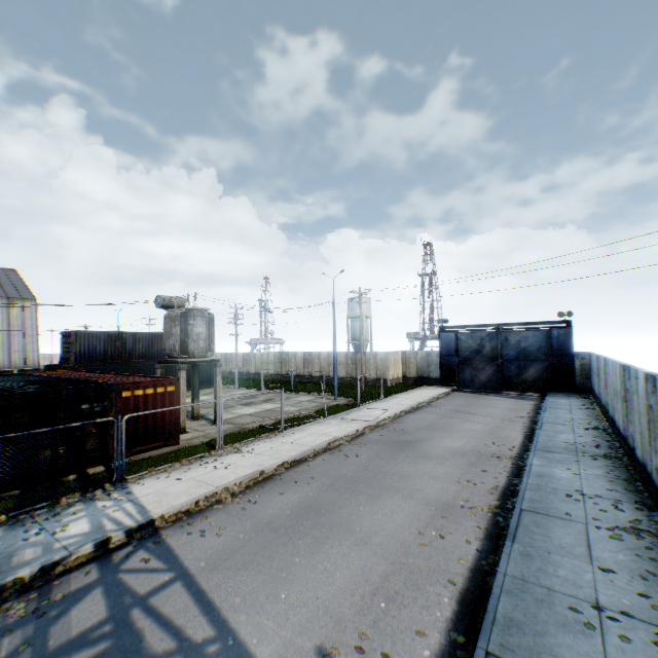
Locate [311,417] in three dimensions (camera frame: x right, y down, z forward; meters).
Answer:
(-1.09, 5.36, 19.84)

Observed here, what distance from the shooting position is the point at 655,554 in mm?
6617

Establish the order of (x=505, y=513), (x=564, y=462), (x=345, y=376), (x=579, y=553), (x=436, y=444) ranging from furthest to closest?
(x=345, y=376)
(x=436, y=444)
(x=564, y=462)
(x=505, y=513)
(x=579, y=553)

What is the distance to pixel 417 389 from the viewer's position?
104 ft

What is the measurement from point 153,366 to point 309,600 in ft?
96.3

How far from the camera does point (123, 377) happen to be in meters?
16.4

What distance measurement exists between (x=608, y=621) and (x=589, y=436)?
40.7ft

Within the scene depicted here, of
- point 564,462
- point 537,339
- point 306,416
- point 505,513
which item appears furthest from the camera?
point 537,339

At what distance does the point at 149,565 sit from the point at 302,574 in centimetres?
324

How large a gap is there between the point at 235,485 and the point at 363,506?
4.16 meters

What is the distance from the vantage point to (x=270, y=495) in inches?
395

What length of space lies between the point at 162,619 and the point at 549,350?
3189 cm

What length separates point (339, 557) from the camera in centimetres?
701

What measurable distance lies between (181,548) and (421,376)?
3047 cm

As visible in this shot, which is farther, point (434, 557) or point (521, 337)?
point (521, 337)

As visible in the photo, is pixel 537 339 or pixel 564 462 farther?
pixel 537 339

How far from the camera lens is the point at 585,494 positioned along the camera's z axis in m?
9.30

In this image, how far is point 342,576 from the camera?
6.45m

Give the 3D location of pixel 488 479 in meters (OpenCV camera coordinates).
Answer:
(5.29, 4.98, 10.88)

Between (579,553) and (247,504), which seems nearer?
(579,553)

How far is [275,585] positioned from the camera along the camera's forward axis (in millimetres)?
6230

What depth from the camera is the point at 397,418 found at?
20.0 m

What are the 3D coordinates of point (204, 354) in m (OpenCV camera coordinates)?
(-6.81, 1.37, 17.94)
